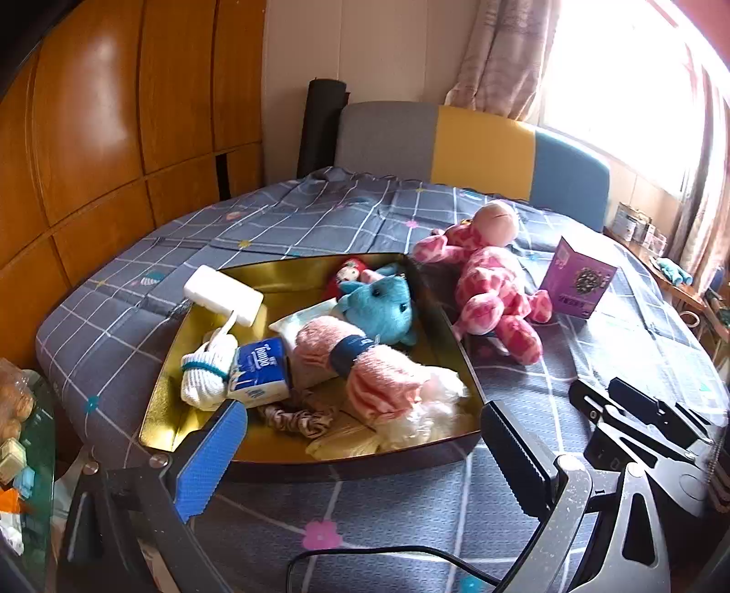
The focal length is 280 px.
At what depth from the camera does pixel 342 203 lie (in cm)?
67.1

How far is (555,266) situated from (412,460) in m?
0.38

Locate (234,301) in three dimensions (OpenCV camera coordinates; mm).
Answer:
(-152, -20, 308)

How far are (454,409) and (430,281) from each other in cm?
26.0

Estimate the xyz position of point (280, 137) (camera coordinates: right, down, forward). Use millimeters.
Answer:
(-415, -909, 1154)

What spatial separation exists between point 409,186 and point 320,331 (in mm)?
691

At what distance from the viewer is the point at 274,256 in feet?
1.56

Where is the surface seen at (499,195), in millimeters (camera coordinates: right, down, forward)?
(486, -437, 842)

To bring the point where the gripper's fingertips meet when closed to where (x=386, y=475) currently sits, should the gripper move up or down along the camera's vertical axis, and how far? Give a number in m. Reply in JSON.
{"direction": "down", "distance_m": 0.088}

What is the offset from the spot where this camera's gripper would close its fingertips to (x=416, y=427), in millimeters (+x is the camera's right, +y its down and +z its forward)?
(38, 42, 54)

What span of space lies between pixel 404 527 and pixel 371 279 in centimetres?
26.3

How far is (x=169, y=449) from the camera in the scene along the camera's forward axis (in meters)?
0.19

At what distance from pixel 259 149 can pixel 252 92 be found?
0.32 metres

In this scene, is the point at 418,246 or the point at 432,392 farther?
the point at 418,246

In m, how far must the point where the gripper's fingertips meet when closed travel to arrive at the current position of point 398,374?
0.06

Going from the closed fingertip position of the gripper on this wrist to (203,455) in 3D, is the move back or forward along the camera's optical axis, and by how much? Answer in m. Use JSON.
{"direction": "back", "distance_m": 0.060}

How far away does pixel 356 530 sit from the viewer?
0.527 feet

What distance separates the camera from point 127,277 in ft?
1.41

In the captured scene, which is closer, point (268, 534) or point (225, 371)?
point (268, 534)

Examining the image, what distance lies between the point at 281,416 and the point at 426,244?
0.827ft

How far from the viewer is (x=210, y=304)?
0.29 meters

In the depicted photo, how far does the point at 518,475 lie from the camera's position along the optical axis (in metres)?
0.07

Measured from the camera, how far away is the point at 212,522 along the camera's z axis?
15.1 cm

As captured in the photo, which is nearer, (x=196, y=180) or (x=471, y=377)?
(x=471, y=377)

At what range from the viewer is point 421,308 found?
0.33 meters

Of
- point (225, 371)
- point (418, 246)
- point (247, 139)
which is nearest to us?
point (225, 371)

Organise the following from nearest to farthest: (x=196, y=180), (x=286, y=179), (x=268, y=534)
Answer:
(x=268, y=534) < (x=196, y=180) < (x=286, y=179)
